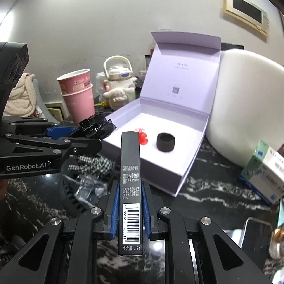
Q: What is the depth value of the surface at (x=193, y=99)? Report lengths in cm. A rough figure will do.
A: 34 cm
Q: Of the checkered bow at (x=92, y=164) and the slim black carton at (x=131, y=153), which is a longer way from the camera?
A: the checkered bow
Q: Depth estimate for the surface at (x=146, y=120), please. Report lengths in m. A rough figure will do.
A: 0.41 m
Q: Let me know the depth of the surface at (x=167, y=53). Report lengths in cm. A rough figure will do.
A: 37 cm
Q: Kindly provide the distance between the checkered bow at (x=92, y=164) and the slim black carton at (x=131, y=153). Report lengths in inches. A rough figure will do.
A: 6 in
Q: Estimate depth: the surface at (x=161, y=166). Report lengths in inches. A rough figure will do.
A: 8 in
